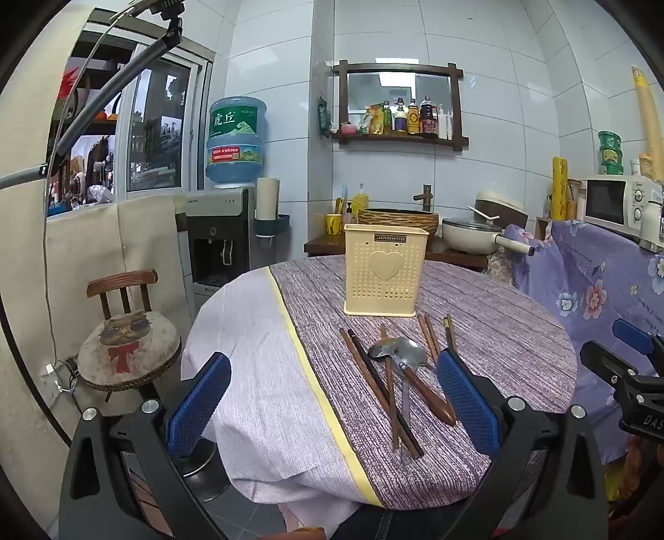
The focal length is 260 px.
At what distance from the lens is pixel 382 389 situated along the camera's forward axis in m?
0.27

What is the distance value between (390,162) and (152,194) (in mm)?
1222

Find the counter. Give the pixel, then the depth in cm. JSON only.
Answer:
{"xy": [498, 332], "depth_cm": 37.9}

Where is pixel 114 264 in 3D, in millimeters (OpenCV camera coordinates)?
(-762, -50, 645)

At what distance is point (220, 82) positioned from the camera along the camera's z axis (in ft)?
3.15

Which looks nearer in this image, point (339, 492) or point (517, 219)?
point (339, 492)

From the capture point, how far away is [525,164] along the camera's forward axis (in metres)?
1.08

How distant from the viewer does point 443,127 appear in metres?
1.10

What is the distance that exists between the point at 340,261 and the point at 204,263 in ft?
2.13

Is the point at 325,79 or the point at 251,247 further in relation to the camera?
the point at 325,79

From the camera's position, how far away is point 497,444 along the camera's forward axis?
0.172 feet

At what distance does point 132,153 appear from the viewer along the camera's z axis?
686 millimetres

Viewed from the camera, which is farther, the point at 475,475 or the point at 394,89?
the point at 394,89

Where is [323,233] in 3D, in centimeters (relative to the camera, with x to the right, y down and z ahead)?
(-5.2, -24.0, 133.7)

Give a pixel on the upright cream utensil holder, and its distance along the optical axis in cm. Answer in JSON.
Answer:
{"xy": [385, 270], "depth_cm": 42.2}

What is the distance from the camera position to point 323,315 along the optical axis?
17.70 inches

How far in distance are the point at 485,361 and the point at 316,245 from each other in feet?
2.89

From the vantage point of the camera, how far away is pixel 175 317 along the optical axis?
965mm

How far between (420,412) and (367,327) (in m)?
0.19
